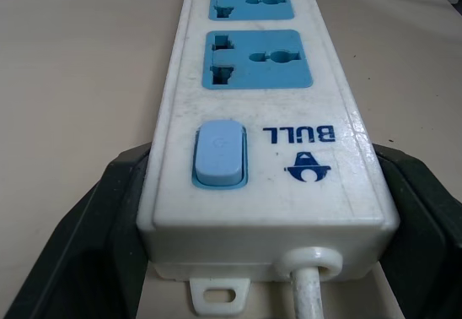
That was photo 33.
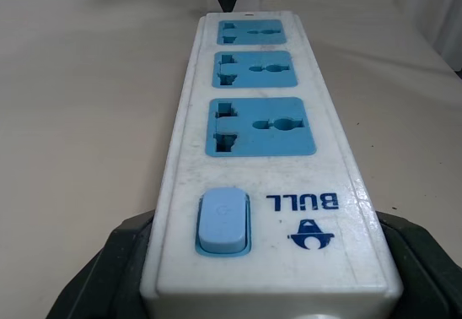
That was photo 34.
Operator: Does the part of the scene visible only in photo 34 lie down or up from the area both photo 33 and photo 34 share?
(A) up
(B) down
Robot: (A) up
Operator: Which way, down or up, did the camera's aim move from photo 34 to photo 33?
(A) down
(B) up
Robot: (A) down
